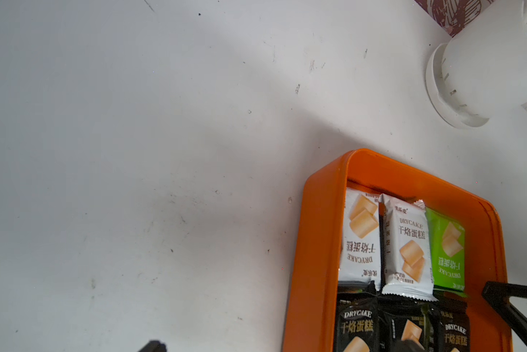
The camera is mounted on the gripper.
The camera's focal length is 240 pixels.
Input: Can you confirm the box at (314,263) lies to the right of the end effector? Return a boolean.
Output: true
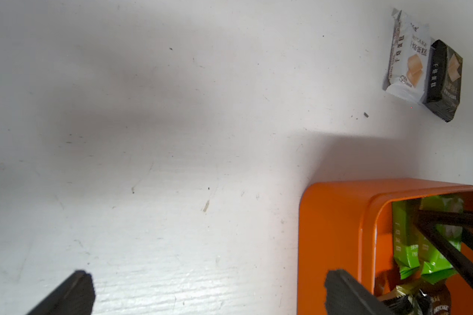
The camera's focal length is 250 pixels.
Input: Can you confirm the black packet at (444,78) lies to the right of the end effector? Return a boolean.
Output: true
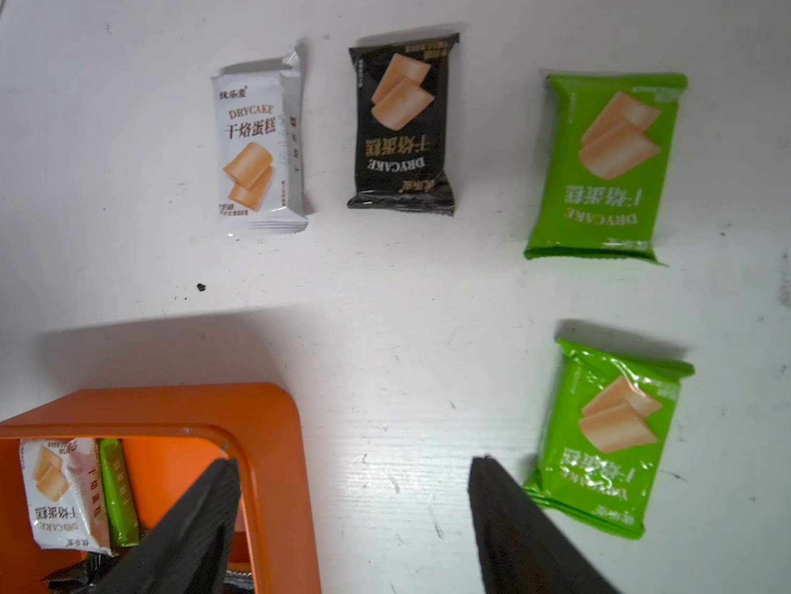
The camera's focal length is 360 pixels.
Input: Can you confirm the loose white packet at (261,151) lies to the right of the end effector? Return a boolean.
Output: false
